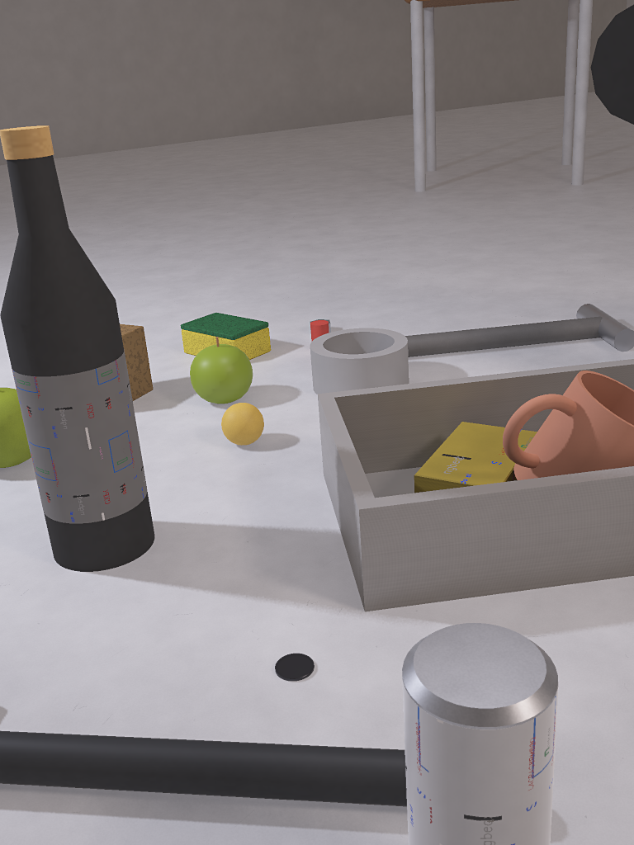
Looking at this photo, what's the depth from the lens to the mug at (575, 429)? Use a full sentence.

The camera's distance to the mug at (575, 429) comes out to 56 centimeters.

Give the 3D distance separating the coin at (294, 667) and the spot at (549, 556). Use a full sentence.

The distance from the coin at (294, 667) to the spot at (549, 556) is 18 centimeters.

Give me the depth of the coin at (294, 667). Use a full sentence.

The coin at (294, 667) lies at roughly 50 centimeters from the camera.

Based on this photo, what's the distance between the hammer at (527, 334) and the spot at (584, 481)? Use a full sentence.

The vector from the hammer at (527, 334) to the spot at (584, 481) has a length of 48 centimeters.

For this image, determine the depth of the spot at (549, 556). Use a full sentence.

In camera coordinates, the spot at (549, 556) has a depth of 55 centimeters.

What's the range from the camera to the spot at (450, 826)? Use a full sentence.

The range from the camera to the spot at (450, 826) is 29 centimeters.

